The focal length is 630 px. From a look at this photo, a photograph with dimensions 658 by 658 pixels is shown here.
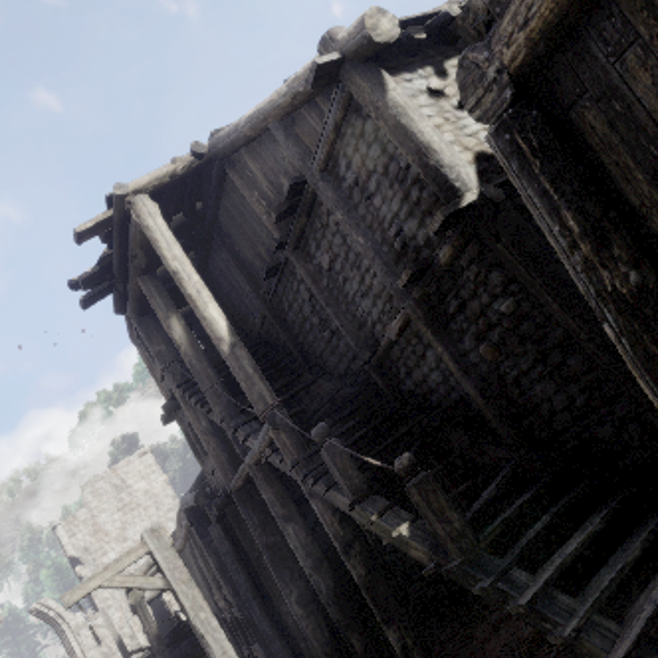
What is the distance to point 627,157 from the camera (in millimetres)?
3570

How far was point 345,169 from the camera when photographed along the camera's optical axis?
33.1 feet

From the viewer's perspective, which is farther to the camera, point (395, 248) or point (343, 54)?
point (395, 248)

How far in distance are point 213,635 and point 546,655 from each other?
4717mm

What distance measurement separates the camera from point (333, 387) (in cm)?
1358

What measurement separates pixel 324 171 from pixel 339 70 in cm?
214

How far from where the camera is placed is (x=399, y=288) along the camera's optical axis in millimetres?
10003

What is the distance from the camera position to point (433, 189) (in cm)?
826

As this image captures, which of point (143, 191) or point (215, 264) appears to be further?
point (215, 264)

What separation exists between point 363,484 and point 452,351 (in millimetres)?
2339

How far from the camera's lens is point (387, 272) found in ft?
33.1

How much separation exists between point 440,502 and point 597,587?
193cm

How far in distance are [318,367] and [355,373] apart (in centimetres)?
152

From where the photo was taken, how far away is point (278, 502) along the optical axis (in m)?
13.1

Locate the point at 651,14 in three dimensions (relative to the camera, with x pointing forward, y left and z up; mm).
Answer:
(3035, -1730, 1689)

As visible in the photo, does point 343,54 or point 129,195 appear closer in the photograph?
point 343,54

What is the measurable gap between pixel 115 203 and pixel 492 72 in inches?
404

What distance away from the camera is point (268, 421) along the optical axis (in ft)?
37.0

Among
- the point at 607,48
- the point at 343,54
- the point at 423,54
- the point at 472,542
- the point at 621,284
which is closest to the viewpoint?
the point at 607,48

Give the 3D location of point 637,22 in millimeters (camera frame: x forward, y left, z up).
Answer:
(3119, -1694, 1685)

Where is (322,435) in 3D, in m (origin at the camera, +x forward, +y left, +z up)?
(9.91, 0.05, -1.51)

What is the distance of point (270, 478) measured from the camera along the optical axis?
13.3 meters

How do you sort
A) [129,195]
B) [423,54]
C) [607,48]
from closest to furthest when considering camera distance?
[607,48], [423,54], [129,195]
